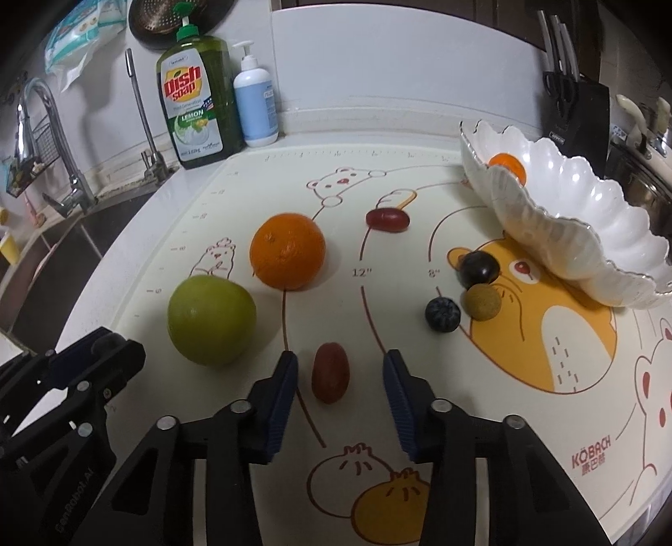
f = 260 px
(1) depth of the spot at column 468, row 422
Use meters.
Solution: The camera is 0.065 meters from the spot at column 468, row 422.
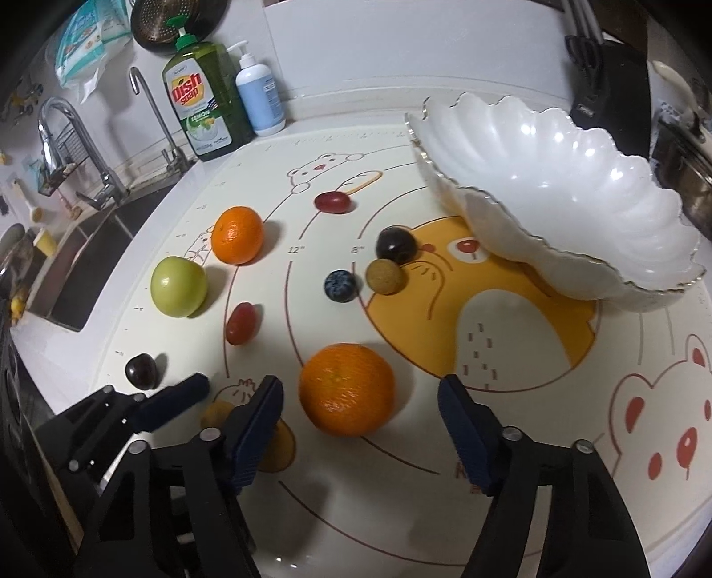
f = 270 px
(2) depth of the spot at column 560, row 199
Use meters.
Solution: The camera is 0.202 meters from the spot at column 560, row 199.
